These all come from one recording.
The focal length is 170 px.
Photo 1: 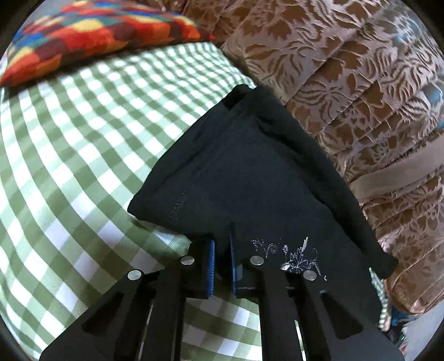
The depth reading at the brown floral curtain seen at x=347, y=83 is 23.9 centimeters.
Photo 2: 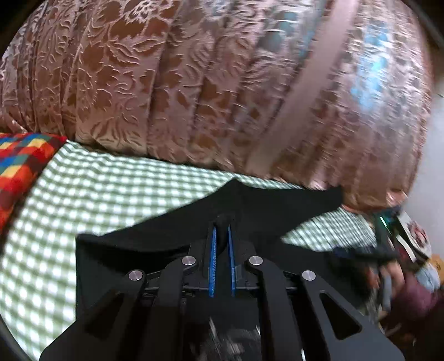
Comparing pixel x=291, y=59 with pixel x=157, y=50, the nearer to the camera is pixel x=157, y=50.
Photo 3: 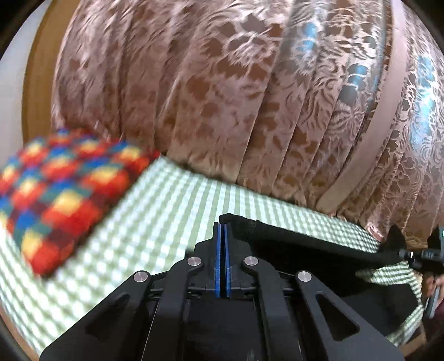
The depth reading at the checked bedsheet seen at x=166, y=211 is 35.5 centimeters.
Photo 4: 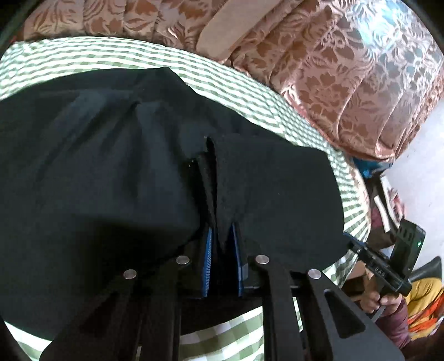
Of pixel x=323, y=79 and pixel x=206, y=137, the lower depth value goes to pixel x=206, y=137.
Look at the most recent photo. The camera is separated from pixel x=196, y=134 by 16.0 centimeters.
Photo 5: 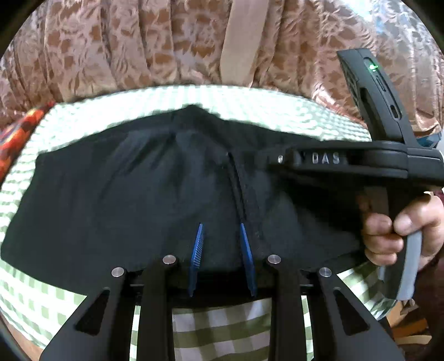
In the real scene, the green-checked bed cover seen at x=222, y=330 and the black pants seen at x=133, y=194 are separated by 14.0 centimeters, point to point.
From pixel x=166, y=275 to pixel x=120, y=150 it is 16.5 centimeters.
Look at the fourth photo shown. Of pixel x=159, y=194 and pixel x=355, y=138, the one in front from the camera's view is pixel x=159, y=194.
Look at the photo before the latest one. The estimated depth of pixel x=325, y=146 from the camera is 53.5 centimeters.
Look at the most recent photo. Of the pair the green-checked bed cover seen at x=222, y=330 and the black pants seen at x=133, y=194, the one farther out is the black pants.
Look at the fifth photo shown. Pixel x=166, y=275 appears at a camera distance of 7.0 centimeters.
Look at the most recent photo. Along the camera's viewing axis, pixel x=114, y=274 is 6.2 centimeters out.
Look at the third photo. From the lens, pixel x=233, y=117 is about 38.6 centimeters away.
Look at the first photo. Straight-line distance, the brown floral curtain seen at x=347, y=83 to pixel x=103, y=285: 46.6 centimeters.
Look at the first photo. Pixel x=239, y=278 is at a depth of 6.8 centimeters.
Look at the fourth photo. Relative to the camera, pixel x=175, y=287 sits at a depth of 6.0 centimeters.
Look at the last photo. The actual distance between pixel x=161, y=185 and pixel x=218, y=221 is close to 6.4 centimeters.
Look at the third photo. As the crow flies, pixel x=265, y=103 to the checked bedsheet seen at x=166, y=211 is 33.9 centimeters.
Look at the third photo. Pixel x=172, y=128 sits 43.9 centimeters from the camera.
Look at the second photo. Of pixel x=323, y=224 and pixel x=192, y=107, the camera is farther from pixel x=323, y=224.
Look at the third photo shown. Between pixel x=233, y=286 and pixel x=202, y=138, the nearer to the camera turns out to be pixel x=233, y=286.
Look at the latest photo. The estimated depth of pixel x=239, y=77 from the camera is 42.0 centimeters.
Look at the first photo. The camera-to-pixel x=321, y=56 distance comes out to 22.9 centimeters.
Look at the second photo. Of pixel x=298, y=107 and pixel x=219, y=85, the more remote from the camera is pixel x=298, y=107.
